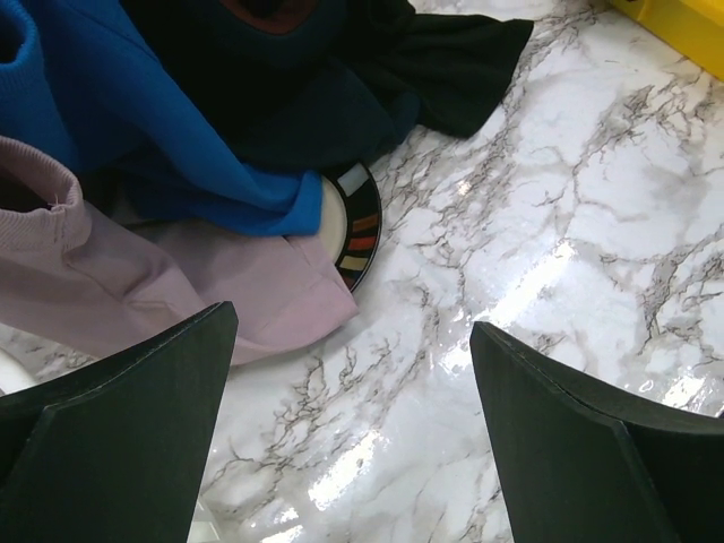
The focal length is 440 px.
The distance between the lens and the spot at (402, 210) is 41 cm.
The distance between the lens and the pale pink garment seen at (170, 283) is 33 cm.
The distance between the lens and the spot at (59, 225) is 20 cm.
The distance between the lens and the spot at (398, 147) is 44 cm.
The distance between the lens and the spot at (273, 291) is 37 cm.
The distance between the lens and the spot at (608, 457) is 6 cm.
